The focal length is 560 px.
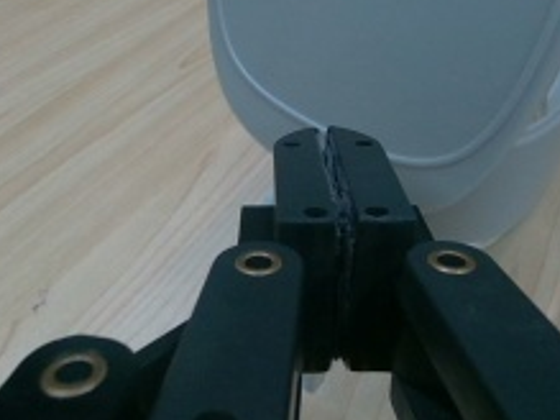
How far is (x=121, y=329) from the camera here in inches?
8.47

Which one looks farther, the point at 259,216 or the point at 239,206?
the point at 239,206

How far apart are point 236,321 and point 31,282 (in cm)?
19.4

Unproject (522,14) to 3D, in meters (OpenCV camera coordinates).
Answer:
(0.041, -0.033, 0.092)

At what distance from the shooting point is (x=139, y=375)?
0.063 meters

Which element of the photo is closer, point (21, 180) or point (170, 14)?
point (21, 180)

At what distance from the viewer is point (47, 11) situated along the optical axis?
14.66 inches

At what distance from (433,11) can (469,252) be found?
0.064m

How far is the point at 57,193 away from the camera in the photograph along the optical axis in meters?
0.263

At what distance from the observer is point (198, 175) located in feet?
0.867

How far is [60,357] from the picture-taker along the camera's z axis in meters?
0.063

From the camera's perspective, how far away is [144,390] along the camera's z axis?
0.064 meters

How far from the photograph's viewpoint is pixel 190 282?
22.6cm

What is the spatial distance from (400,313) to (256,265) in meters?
0.023

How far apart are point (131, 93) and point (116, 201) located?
0.079m

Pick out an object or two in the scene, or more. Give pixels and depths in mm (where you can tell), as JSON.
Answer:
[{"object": "lid", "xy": [407, 19], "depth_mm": 124}, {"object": "container", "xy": [543, 152]}]

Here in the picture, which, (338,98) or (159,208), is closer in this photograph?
(338,98)

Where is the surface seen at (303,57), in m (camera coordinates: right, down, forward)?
(0.006, -0.041, 0.147)
